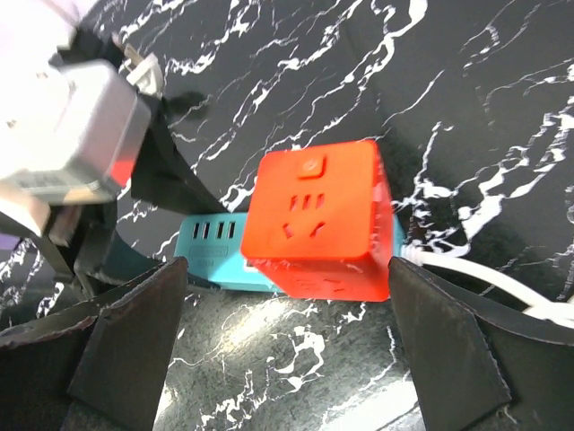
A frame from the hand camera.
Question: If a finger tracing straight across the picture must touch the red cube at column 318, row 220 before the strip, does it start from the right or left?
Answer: Right.

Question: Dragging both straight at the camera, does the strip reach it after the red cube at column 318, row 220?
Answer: Yes.

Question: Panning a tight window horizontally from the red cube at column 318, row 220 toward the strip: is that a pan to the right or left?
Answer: Left.

